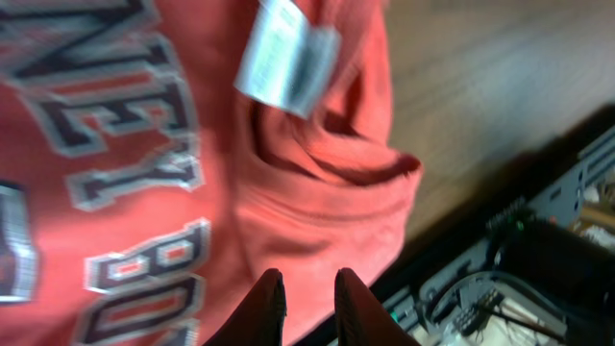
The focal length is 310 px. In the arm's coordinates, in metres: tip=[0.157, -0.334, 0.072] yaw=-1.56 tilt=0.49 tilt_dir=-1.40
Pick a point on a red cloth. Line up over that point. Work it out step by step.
Red cloth: at (284, 197)
Spot straight below the gripper: (246, 201)
Offset right in the image ≈ 0.017 m
Offset up in the image ≈ 0.001 m
Image right, in the arm's axes = (cos(yaw), sin(yaw)) = (cos(-1.56), sin(-1.56)) = (0.011, -1.000)
Image up, in the arm's axes = (-sin(yaw), cos(yaw)) = (1.000, 0.011)
Move = offset right × image right + offset up × image up = 0.017 × (0.011, -1.000) + 0.001 × (1.000, 0.011) = (0.001, -0.017) m
New position = tip + move = (0.157, -0.334) + (0.001, -0.017) = (0.158, -0.351) m
Length of the move = √(0.001² + (-0.017)²) = 0.017 m
Lined up before moving (within 0.02 m)? 0.017 < 0.02, so yes
